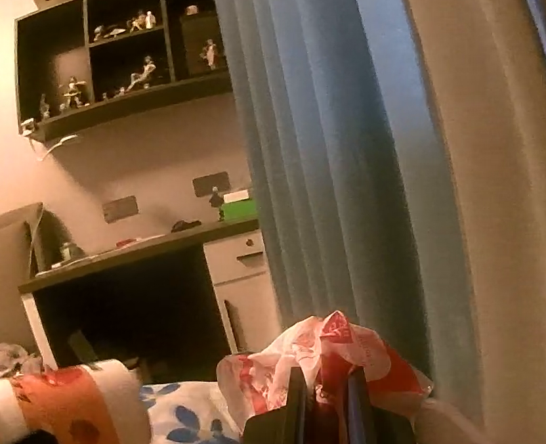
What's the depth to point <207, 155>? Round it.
189 cm

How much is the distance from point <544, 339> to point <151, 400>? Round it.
46 cm

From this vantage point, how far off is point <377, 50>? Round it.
50 cm

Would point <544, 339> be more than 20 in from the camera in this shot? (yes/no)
no

